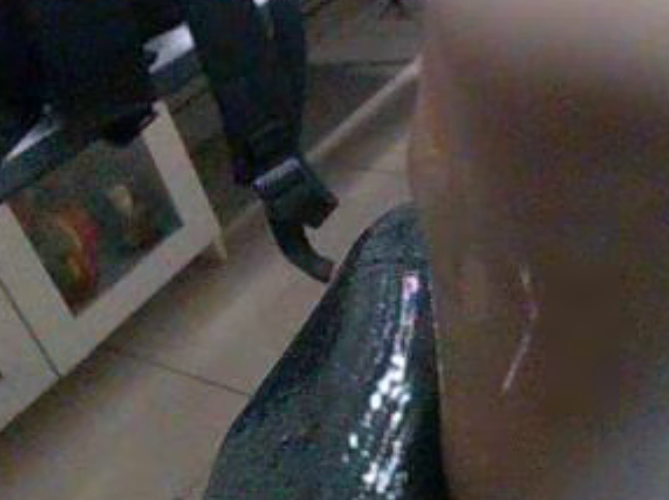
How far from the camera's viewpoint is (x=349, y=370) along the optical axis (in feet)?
0.209

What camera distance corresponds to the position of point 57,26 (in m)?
0.438

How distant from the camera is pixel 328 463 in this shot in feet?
0.196

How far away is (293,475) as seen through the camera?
61 mm

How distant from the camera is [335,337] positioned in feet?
0.222

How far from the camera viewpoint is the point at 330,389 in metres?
0.063

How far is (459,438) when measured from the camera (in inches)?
2.36

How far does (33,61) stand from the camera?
504 millimetres

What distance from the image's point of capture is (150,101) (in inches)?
19.05
